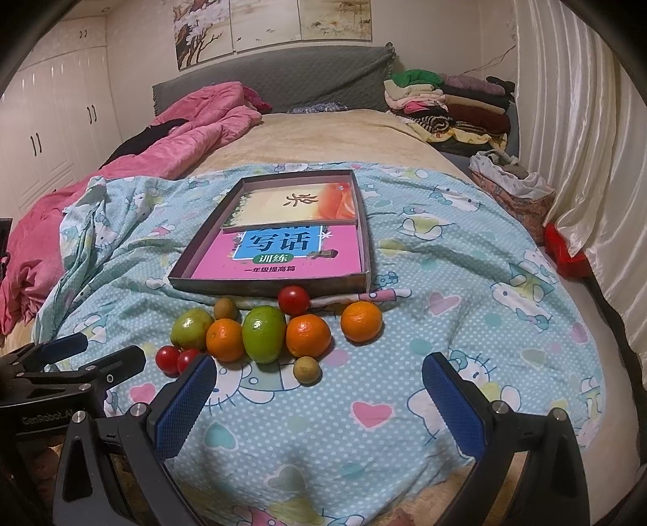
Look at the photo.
Of the green fruit at x=263, y=325 and the small yellow-green fruit at x=306, y=371, the smaller one in real life is the small yellow-green fruit.
For the small yellow-green fruit at x=306, y=371 to end up where the green fruit at x=263, y=325 is, the camera-frame move is 37 mm left, 36 mm up and 13 mm forward.
